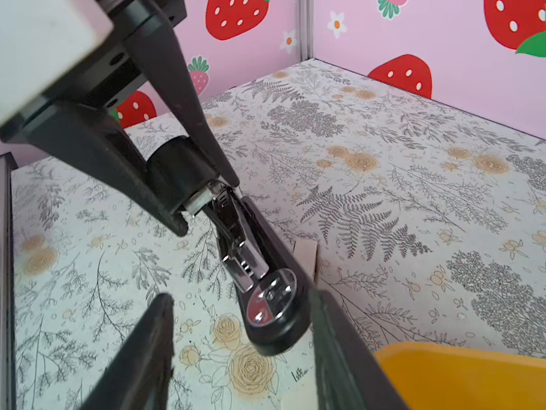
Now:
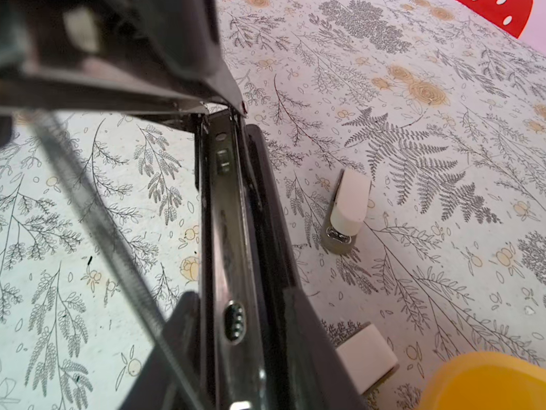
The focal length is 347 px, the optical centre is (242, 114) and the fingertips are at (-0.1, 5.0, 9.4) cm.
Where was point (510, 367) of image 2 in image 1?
[424, 349]
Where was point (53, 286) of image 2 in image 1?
[77, 400]
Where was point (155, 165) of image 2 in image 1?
[149, 279]
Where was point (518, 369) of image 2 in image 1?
[431, 350]
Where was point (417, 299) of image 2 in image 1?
[371, 331]
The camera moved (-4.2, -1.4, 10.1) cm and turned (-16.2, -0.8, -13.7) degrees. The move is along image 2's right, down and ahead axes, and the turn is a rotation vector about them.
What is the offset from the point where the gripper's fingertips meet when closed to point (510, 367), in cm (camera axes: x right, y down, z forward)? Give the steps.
In image 1: (424, 349)
Lens distortion: small
Without the rotation = (424, 349) rotated by (16.2, 0.8, 13.7) degrees = (362, 258)
Disparity in x = 362 - 510 = -148 px
Pixels from centre = 362 - 242 = 120 px
Depth = (focal length * move right - pixels from centre * move ahead) / disparity = (347 * (-4.2) - 120 * 10.1) / (-148) = (-1457.4 - 1212) / (-148) = -2669.4 / (-148) = 18.0 cm
Right of the camera ≈ 14.0 cm
Down from the camera ≈ 12.3 cm
Offset = (right, down, depth) - fingertips = (14.0, 12.3, 18.0) - (-0.1, 5.0, 9.4) = (14.1, 7.3, 8.6) cm
Between the fingers? no
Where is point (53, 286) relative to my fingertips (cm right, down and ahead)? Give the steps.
In image 1: (77, 400)
Lens distortion: small, but non-square pixels can throw off triangulation
Depth by eye ≈ 24.3 cm
Right of the camera ≈ -13.3 cm
Down from the camera ≈ 11.3 cm
Offset = (right, down, depth) - fingertips = (-13.3, 11.3, 24.3) - (-0.1, 5.0, 9.4) = (-13.2, 6.3, 14.9) cm
Between the fingers? no
